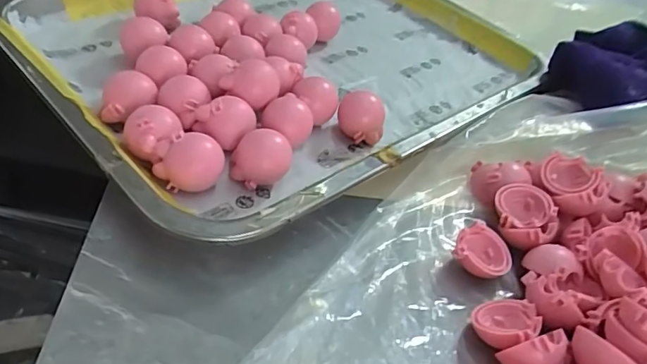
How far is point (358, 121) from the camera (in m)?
0.311
